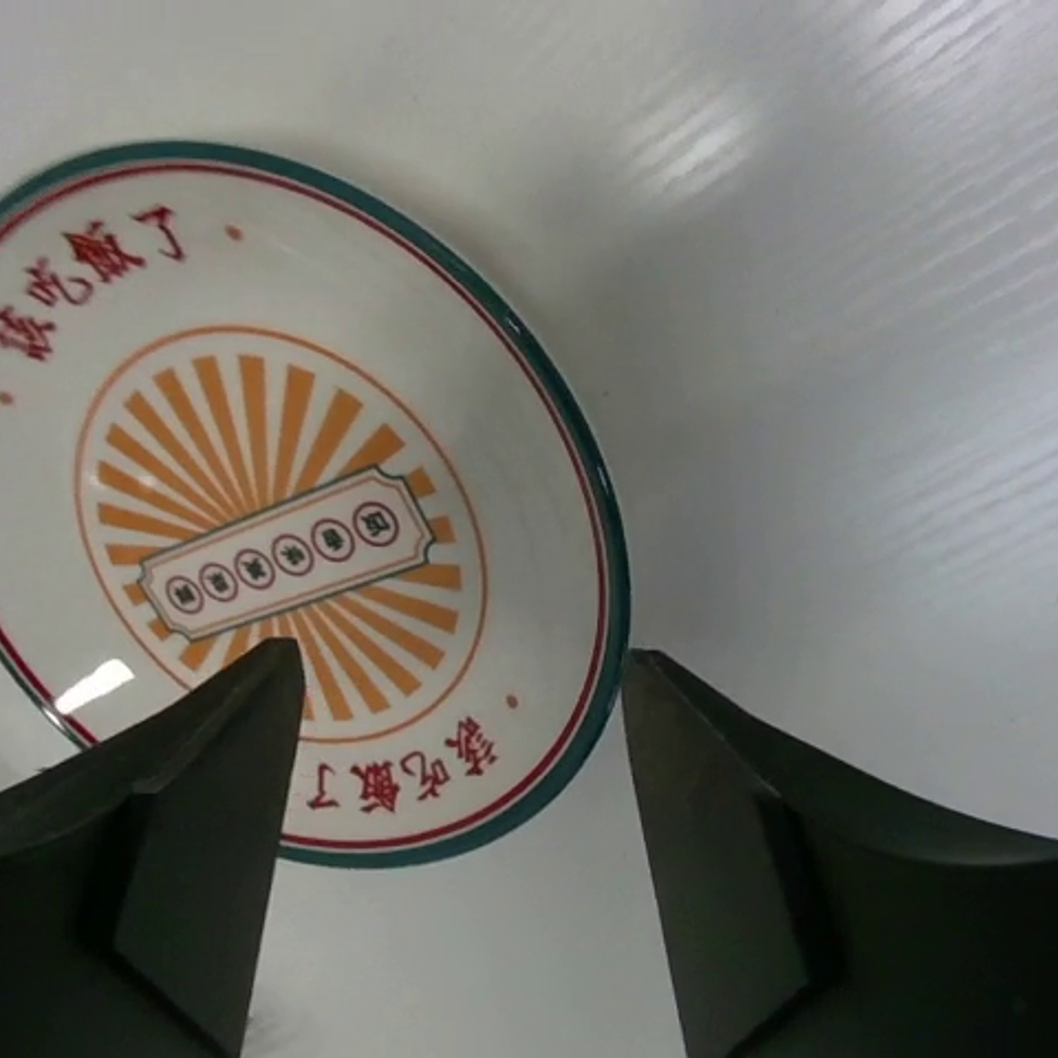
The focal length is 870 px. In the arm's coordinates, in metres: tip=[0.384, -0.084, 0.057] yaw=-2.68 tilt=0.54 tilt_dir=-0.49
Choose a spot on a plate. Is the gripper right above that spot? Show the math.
Plate: pixel (228, 413)
Going straight down, the gripper lands at: (556, 512)
Offset right in the picture ≈ -0.088 m
Offset up in the picture ≈ 0.018 m
Picture right, in the arm's axes = (cos(yaw), sin(yaw)) = (cos(-2.68), sin(-2.68)) = (-0.895, -0.445)
Picture up, in the arm's axes = (-sin(yaw), cos(yaw)) = (0.445, -0.895)
Move = offset right × picture right + offset up × picture up = -0.088 × (-0.895, -0.445) + 0.018 × (0.445, -0.895) = (0.087, 0.023) m
Target = tip + move = (0.384, -0.084) + (0.087, 0.023) = (0.471, -0.061) m
Length of the move = √(0.087² + 0.023²) = 0.090 m
Lined up (within 0.02 m)? 0.090 ≥ 0.02, so no
